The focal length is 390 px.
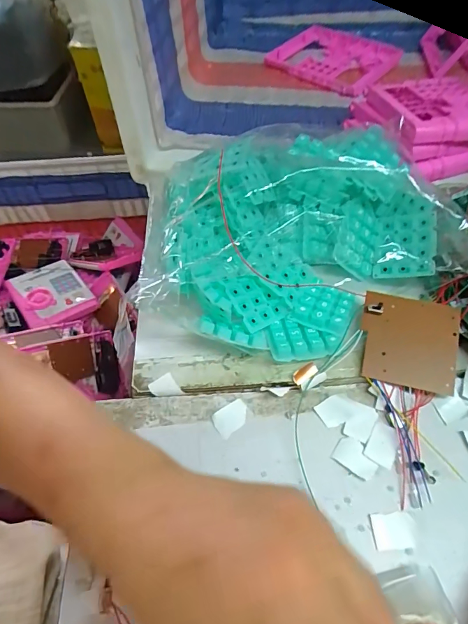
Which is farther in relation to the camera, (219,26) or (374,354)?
(219,26)

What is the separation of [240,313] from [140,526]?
185 mm

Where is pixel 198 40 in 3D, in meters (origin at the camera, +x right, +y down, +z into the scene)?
(-0.054, -0.405, 0.585)

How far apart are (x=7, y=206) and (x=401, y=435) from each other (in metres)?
1.08

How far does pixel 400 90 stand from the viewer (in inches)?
18.26

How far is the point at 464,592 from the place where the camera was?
237mm

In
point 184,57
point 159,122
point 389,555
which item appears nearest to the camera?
point 389,555

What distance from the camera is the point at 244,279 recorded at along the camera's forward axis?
1.083 ft

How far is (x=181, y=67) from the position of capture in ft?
1.88

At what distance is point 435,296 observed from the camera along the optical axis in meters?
0.34

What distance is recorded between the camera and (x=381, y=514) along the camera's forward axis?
0.26 m

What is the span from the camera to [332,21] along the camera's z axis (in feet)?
2.21

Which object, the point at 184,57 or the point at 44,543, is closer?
the point at 44,543

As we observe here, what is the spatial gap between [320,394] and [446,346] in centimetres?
10.6

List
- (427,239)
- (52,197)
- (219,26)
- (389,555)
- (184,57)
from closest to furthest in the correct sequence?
(389,555), (427,239), (184,57), (219,26), (52,197)

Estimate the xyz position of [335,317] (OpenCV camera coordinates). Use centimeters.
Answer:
(8.4, 0.5, 32.4)

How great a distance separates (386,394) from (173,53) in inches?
19.24

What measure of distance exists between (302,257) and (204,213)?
0.326 feet

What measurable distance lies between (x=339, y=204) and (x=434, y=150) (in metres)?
0.13

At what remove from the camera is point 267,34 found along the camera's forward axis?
0.68 metres

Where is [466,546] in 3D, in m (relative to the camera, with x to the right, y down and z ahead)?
(0.149, 0.150, 0.251)

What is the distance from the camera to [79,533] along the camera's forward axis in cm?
16.6

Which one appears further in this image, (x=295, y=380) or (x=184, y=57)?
(x=184, y=57)
